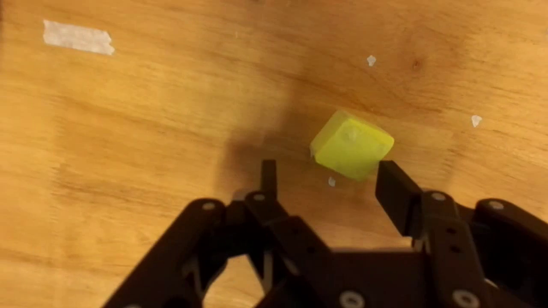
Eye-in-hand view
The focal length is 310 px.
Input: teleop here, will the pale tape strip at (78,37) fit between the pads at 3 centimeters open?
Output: yep
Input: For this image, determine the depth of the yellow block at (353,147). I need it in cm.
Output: 17.5 centimeters or so.
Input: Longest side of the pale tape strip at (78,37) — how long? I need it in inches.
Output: Maybe 1.6 inches.
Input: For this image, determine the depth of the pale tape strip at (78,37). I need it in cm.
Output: Roughly 18.8 centimeters from the viewpoint.
